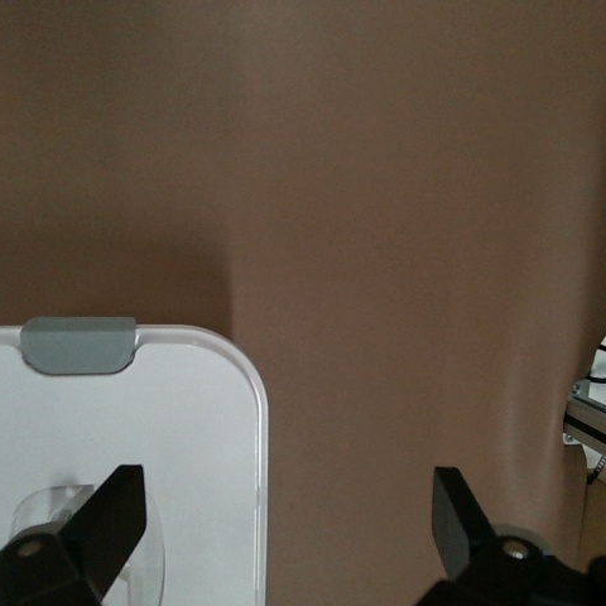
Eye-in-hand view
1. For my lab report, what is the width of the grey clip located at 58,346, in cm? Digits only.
3.6
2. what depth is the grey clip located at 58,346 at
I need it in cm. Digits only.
29.5
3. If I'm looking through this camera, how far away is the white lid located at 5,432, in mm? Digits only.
301
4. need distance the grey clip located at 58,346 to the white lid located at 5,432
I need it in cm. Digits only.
6.5
